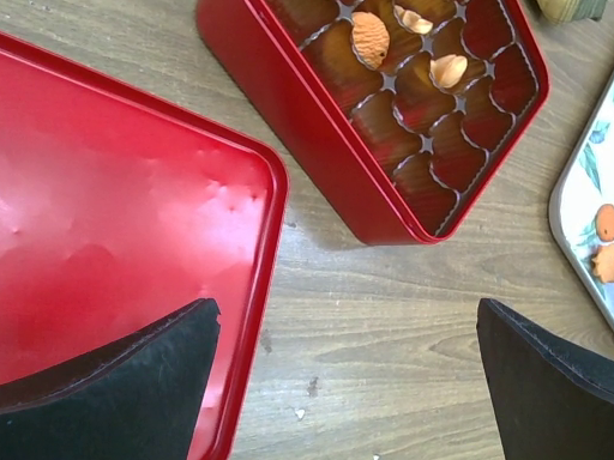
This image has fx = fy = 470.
**Which is nearer to bumping into the top border of the picture: the red lid at (125, 207) or the gridded insert at (415, 137)?**
The gridded insert

**Dragging the gridded insert at (415, 137) to the left in the image: toward the centre or away from the centre?**
Toward the centre

**Coming at the red lid at (125, 207) from the side nearest the gripper: is that from the right or left in the image?**
Right

**Is this statement false or true: the gridded insert at (415, 137) is not to the left of the red lid at (125, 207)?**
True

